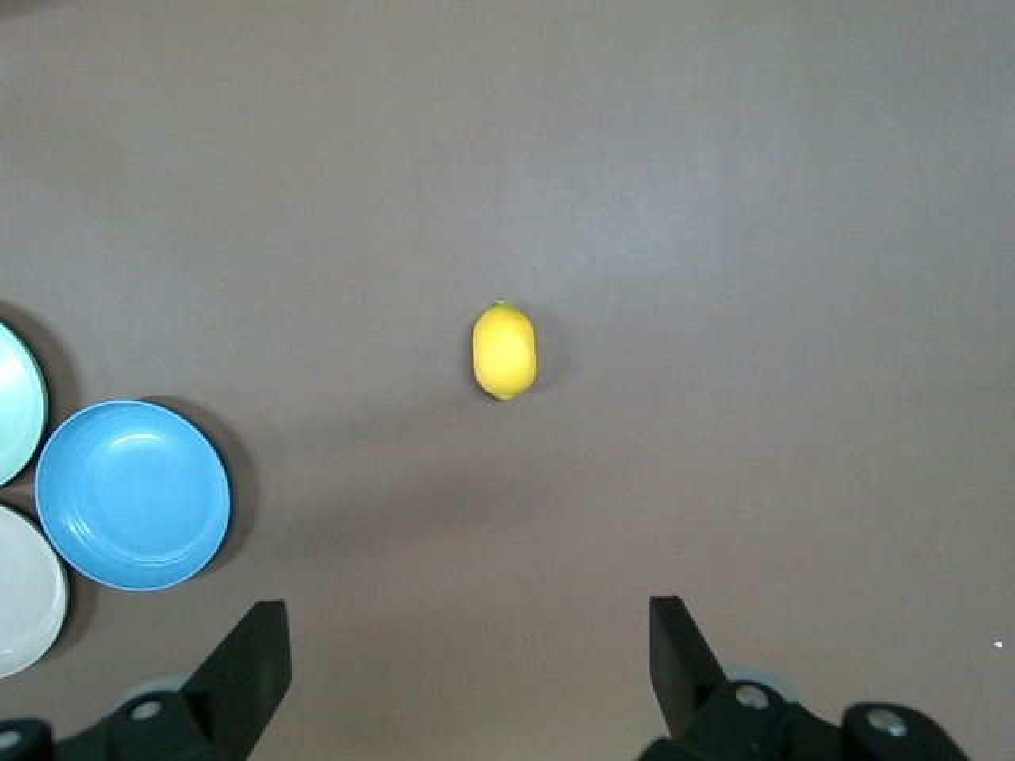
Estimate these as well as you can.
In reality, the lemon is 2 inches wide.
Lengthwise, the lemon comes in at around 4 inches.
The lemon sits 22 inches from the camera.
